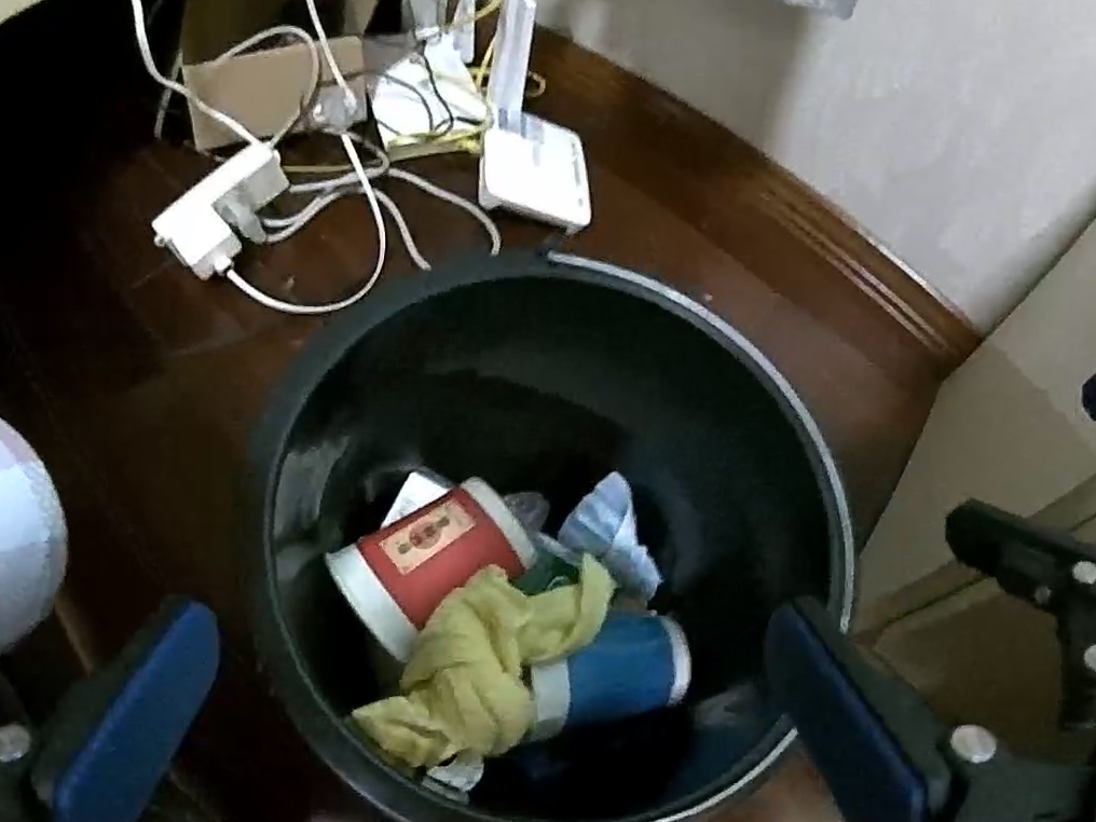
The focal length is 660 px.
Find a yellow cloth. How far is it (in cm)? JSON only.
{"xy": [464, 694], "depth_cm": 23.2}
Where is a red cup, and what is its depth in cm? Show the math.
Location: (398, 572)
Edges: (358, 614), (504, 503)
Apparent span = sqrt((504 - 358)**2 + (614 - 503)**2) = 183 px
Physical span ~ 8.2 cm
Distance = focal length * physical span / apparent span = 660 * 8.2 / 183 = 29.6 cm
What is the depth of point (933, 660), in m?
0.355
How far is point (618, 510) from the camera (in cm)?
39.2
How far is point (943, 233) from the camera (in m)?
0.528
